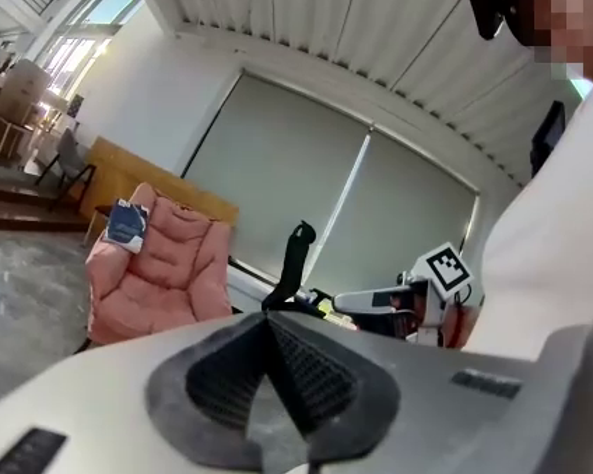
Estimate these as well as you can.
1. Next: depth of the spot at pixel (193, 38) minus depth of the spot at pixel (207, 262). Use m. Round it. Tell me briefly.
Something like 0.7 m.
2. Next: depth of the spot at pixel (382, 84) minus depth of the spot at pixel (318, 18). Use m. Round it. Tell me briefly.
Something like 0.6 m.
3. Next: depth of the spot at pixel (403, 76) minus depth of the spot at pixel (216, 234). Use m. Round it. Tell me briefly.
Something like 0.5 m.
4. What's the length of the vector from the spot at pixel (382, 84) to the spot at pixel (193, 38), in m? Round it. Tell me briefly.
About 2.4 m.
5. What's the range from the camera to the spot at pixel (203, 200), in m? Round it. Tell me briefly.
The depth is 1.9 m.
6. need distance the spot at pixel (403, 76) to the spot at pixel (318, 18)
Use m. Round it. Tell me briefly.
Roughly 1.0 m in a straight line.
